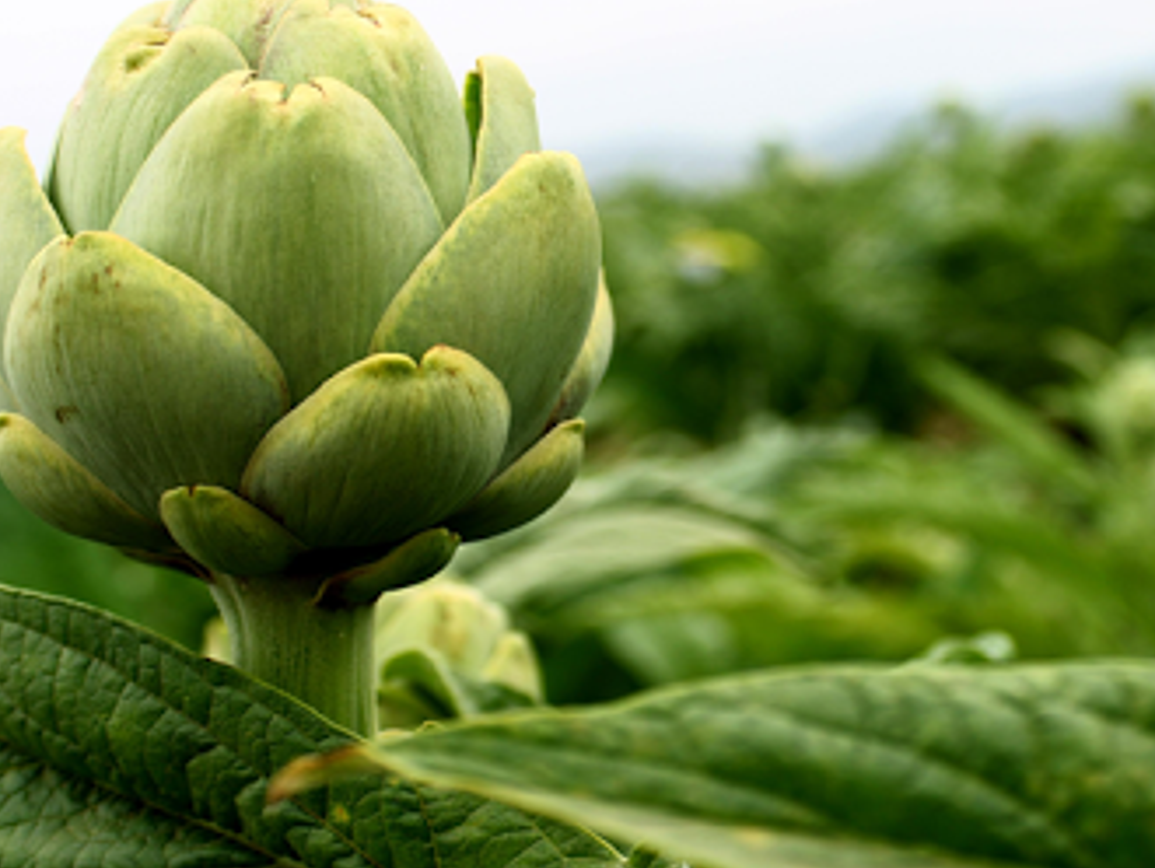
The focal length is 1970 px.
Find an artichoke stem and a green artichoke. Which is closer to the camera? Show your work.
Artichoke stem: pixel (302, 645), depth ≈ 31.9 cm
Green artichoke: pixel (288, 292), depth ≈ 29.0 cm
Compare the depths: 29.0 < 31.9
Answer: green artichoke
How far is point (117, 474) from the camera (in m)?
0.300
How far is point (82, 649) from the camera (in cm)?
30.4
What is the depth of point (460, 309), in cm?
29.5
